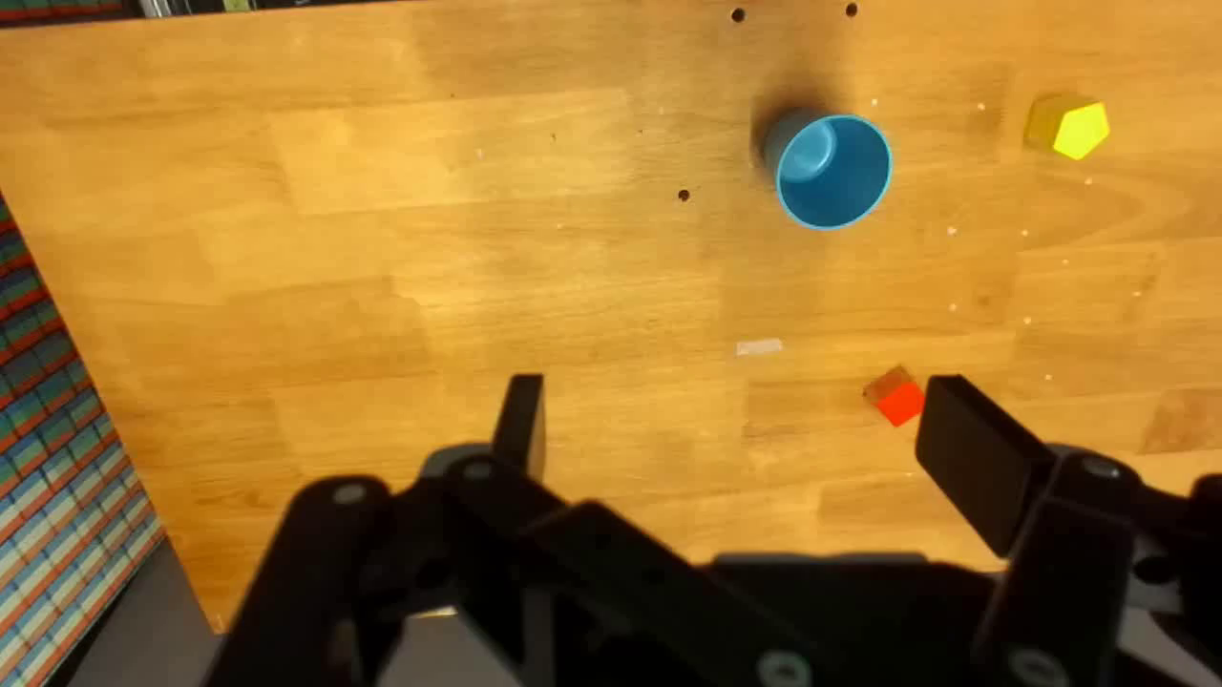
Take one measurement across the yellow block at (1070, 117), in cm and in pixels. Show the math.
True span ≈ 4.2 cm
Opposite edges: (1060, 153), (1077, 95)
Span in pixels = √((1077 - 1060)² + (153 - 95)²) = 60 px
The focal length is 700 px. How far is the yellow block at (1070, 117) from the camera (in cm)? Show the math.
Depth = focal length · true span / span in pixels = 700 · 4.2 / 60 = 49.0 cm
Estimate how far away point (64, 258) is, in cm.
56.3
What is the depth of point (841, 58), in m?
0.510
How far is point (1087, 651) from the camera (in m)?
0.070
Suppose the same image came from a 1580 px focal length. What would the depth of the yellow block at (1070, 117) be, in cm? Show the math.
Depth = focal length · true span / span in pixels = 1580 · 4.2 / 60 = 110.6 cm
